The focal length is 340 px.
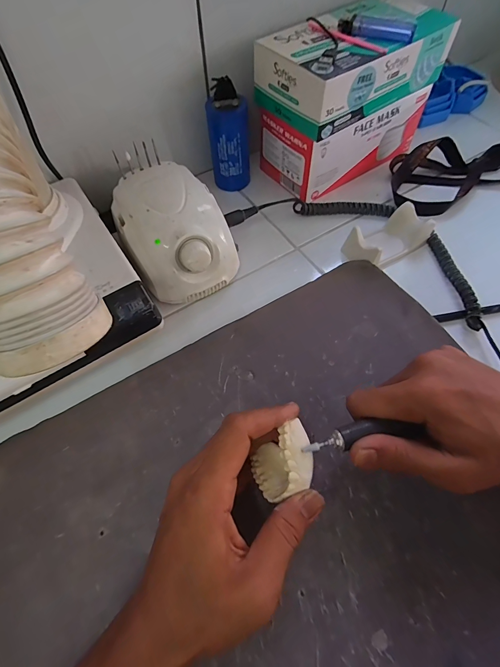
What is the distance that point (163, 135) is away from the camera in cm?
42.4

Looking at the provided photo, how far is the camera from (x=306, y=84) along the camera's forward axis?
34.2cm

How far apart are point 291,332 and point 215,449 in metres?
0.169

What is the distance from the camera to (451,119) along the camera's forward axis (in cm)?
54.7

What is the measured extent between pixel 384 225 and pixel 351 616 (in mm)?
388

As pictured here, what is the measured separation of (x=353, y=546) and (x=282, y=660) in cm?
8.6

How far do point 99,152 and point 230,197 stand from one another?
0.542 feet

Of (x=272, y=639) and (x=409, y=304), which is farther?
(x=409, y=304)

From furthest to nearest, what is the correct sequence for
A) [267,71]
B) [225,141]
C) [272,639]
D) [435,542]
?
[225,141]
[267,71]
[435,542]
[272,639]

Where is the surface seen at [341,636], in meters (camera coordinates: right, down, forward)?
(0.062, 0.205, 0.232)

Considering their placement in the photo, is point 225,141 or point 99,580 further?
point 225,141

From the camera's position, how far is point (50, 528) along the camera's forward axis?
10.62 inches

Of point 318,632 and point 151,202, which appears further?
point 151,202

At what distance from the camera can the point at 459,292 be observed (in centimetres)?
36.3

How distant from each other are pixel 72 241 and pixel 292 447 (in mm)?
278

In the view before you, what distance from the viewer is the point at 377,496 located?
27.4cm

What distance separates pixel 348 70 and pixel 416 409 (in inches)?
12.87

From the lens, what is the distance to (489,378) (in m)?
0.235

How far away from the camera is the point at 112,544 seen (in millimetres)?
260

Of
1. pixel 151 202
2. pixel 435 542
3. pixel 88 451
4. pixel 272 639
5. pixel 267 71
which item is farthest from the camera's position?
pixel 267 71

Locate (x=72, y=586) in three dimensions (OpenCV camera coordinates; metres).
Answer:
(-0.130, 0.185, 0.251)

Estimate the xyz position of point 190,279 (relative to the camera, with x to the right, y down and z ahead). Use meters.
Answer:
(-0.061, -0.054, 0.348)

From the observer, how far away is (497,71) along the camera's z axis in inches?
23.16
